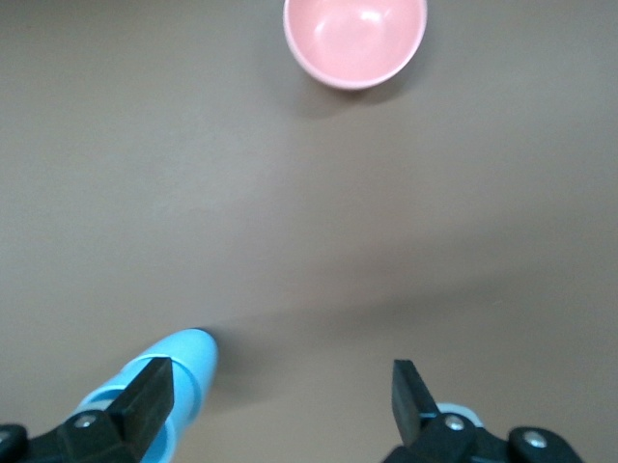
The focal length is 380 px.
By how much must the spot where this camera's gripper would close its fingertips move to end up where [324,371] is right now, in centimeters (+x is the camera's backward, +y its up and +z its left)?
(-28.0, -10.6, -2.7)

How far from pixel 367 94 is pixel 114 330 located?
0.403 metres

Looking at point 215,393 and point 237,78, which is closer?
point 237,78

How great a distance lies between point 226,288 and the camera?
1.430ft

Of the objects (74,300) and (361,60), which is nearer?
(361,60)

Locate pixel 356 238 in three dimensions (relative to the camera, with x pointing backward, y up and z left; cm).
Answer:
(-43.0, -0.7, -5.2)

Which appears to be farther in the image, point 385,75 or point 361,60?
point 361,60

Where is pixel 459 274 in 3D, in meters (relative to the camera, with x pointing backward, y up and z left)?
(-0.433, -0.048, -0.171)

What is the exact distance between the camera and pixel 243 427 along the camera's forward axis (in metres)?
0.450

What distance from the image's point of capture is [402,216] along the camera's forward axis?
427mm

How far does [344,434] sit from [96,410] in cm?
40.3

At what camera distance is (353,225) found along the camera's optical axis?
429 mm

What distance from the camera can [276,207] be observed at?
1.402 feet

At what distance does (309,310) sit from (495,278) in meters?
0.220

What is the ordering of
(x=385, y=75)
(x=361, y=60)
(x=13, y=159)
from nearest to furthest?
(x=385, y=75) → (x=361, y=60) → (x=13, y=159)

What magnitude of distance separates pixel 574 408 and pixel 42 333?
0.644 m

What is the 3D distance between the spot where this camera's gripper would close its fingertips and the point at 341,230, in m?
0.277

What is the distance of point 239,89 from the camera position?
0.415 metres

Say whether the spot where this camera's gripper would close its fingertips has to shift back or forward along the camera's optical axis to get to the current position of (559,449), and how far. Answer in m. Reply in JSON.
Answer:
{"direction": "back", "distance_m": 0.072}

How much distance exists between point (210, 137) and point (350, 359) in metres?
0.304

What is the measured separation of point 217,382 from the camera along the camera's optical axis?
446 mm

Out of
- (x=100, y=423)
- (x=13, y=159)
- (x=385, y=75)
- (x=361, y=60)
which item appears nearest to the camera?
(x=100, y=423)

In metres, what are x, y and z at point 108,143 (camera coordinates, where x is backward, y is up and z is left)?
(-0.423, 0.102, 0.231)

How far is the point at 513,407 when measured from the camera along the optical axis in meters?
0.446

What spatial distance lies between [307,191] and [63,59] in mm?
312

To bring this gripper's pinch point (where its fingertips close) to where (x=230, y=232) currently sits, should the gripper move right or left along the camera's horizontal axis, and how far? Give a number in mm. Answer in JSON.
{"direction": "left", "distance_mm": 82}

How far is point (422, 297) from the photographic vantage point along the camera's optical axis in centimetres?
43.5
